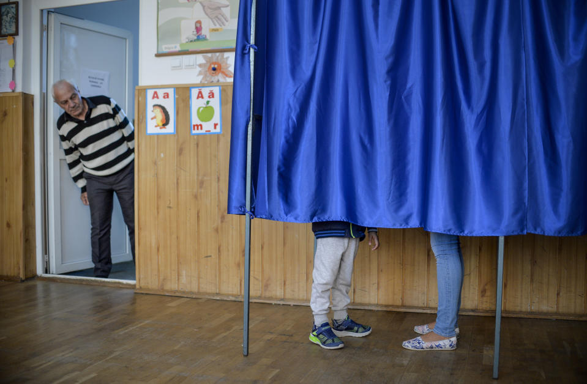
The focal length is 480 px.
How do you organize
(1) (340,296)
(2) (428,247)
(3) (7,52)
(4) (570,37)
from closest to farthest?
(4) (570,37), (1) (340,296), (2) (428,247), (3) (7,52)

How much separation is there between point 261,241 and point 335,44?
1.36 meters

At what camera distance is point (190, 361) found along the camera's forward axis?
197cm

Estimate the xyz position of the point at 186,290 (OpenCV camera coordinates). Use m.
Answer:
(-0.69, 0.64, 3.11)

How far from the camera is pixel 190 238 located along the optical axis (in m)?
3.09

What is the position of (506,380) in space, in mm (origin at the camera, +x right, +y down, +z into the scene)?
(781, 690, 1771)

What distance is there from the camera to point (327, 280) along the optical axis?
6.94 feet

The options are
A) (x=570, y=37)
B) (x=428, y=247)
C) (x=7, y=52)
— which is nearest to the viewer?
(x=570, y=37)

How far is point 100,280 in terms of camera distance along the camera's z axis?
11.2 feet

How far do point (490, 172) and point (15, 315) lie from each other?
2514 mm

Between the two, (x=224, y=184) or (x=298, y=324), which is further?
(x=224, y=184)

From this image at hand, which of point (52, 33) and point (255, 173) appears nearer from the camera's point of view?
point (255, 173)

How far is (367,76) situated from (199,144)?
1389mm

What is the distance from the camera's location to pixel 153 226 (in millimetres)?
3156

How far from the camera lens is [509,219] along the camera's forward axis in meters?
1.80

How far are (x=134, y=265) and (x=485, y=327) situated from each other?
314cm

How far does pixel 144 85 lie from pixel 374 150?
1843 mm

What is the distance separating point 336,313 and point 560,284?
1.23 m

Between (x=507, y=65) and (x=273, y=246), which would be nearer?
(x=507, y=65)

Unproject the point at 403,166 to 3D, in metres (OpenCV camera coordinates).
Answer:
(0.44, -0.10, 1.94)

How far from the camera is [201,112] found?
3.01 meters

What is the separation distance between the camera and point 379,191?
6.42 feet

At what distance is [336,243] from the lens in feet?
6.88
